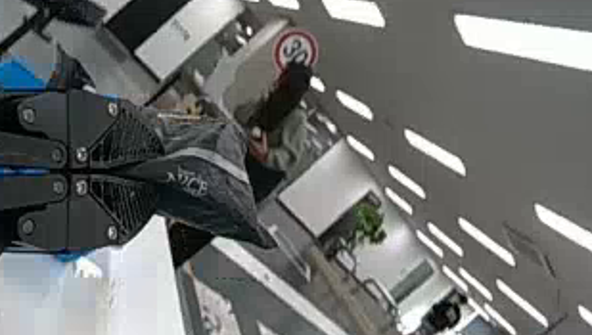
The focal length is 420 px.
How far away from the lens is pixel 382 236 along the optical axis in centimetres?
918.3

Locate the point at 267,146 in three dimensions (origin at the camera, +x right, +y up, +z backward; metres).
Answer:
(-0.152, 0.111, -2.189)

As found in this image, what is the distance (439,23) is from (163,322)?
338.4 cm

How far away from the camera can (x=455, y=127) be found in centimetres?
467.6

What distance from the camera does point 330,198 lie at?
895.5 centimetres

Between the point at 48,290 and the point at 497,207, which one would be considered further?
the point at 497,207

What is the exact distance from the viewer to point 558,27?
2.36 metres

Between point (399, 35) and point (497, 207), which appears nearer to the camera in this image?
point (399, 35)

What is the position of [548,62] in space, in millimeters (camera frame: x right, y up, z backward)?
(1625, 679, -2667)

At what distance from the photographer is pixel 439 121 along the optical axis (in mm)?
4946

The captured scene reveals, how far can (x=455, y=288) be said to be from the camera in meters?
9.46

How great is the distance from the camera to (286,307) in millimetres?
4269

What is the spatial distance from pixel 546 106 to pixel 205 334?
281.9 cm

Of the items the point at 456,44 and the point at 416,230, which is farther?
the point at 416,230

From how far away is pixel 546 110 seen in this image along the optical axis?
10.037 ft

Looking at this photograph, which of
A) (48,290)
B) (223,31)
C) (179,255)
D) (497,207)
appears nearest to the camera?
(48,290)

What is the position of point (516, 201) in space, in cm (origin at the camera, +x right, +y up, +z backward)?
(253.6, -39.8, -478.5)

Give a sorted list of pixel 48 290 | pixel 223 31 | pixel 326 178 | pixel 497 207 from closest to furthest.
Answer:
pixel 48 290 < pixel 497 207 < pixel 223 31 < pixel 326 178

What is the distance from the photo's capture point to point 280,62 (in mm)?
3798

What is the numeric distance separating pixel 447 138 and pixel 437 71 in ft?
4.42

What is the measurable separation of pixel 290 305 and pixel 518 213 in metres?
2.94

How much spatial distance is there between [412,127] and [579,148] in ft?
9.65

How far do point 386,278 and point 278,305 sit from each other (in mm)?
5648
